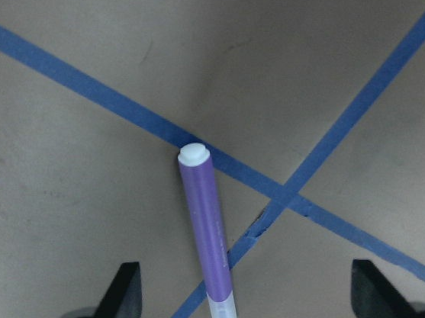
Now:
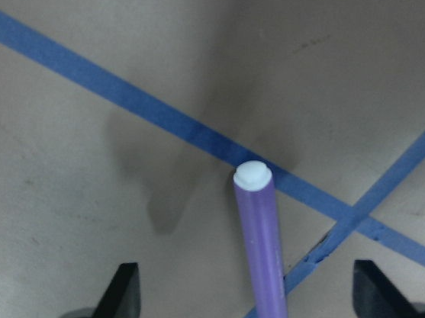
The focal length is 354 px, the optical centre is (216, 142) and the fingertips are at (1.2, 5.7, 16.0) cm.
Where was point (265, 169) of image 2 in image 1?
[204, 149]
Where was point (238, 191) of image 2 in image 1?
[182, 167]
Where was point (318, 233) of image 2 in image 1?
[256, 209]
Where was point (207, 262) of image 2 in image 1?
[160, 236]
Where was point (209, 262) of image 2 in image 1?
[162, 236]
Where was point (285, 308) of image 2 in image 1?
[230, 280]
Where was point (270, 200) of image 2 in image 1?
[209, 176]
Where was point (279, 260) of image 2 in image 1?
[220, 231]
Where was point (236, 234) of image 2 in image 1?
[185, 210]
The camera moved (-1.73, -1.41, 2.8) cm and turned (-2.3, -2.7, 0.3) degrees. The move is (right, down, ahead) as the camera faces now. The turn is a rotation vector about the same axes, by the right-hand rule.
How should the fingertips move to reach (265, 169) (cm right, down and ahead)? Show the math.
Match in image 1: (204, 149)
Lens distortion: small
Without the rotation = (204, 149) rotated by (2.3, 2.7, -0.3) degrees = (221, 135)
Shift in x = 221 - 265 = -44 px
Pixels from centre = 221 - 216 = 5 px
Depth = (focal length · move right - pixels from centre · move ahead) / shift = (354 · (-1.73) - 5 · 2.8) / (-44) = (-612.42 - 14) / (-44) = -626.42 / (-44) = 14.2 cm
Right of the camera = (x - centre x) · depth / focal length = (265 - 216) · 14.2 / 354 = 2.0 cm
Down from the camera = (y - centre y) · depth / focal length = (169 - 142) · 14.2 / 354 = 1.1 cm
Offset = (right, down, depth) - fingertips = (2.0, 1.1, 14.2) - (1.2, 5.7, 16.0) = (0.8, -4.6, -1.8) cm
Between the fingers? no
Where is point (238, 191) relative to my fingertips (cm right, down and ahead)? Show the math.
Match in image 1: (182, 167)
Lens distortion: small
Without the rotation = (182, 167) rotated by (2.3, 2.7, -0.3) degrees = (199, 153)
Shift in x = 199 - 238 = -39 px
Pixels from centre = 199 - 216 = -17 px
Depth = (focal length · move right - pixels from centre · move ahead) / shift = (354 · (-1.73) - (-17) · 2.8) / (-39) = (-612.42 - (-47.6)) / (-39) = -564.82 / (-39) = 14.5 cm
Right of the camera = (x - centre x) · depth / focal length = (238 - 216) · 14.5 / 354 = 0.9 cm
Down from the camera = (y - centre y) · depth / focal length = (191 - 142) · 14.5 / 354 = 2.0 cm
Offset = (right, down, depth) - fingertips = (0.9, 2.0, 14.5) - (1.2, 5.7, 16.0) = (-0.3, -3.7, -1.5) cm
Between the fingers? no
